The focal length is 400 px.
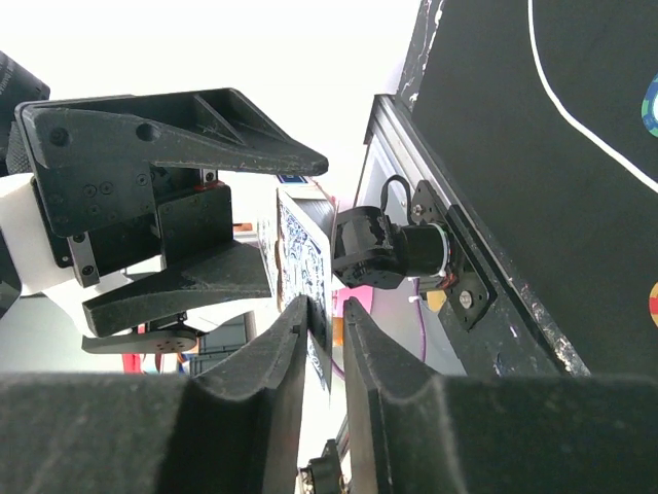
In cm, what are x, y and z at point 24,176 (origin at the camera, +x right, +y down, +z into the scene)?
(-14.3, -3.5, 18.7)

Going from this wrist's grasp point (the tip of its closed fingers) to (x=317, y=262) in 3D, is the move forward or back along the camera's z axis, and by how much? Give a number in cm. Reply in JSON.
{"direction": "back", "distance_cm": 2.2}

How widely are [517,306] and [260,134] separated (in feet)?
0.990

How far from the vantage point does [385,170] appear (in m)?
0.669

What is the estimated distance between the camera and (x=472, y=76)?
1.378 feet

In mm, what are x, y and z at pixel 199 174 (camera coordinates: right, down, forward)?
(-74, -44, 230)

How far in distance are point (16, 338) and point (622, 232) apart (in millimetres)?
3386

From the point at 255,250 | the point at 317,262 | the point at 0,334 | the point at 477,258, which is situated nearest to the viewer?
the point at 317,262

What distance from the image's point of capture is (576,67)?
298mm

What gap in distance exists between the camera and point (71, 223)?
187 millimetres

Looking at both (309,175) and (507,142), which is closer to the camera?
(309,175)

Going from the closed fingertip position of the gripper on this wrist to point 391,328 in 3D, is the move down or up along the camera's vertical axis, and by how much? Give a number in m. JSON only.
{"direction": "down", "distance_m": 0.111}

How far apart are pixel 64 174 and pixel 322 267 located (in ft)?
0.438

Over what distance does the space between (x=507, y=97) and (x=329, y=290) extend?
339mm

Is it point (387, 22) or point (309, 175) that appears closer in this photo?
point (309, 175)

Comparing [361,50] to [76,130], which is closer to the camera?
[76,130]

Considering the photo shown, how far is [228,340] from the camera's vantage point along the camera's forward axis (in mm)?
2554

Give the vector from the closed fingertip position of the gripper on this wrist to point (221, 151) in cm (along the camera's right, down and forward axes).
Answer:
(-4.7, -6.4, 3.1)

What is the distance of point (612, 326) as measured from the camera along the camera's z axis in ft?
0.923

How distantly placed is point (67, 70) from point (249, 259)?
0.505 metres

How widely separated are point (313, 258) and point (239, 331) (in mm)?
2576

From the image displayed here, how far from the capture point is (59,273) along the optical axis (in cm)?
20.5

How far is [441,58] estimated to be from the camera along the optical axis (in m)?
0.477

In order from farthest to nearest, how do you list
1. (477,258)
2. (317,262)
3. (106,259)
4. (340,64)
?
(340,64), (477,258), (106,259), (317,262)

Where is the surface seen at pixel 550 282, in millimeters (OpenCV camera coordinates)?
(184, 26, 334)

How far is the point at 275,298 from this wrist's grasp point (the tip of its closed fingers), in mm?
54

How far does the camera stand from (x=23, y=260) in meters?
0.190
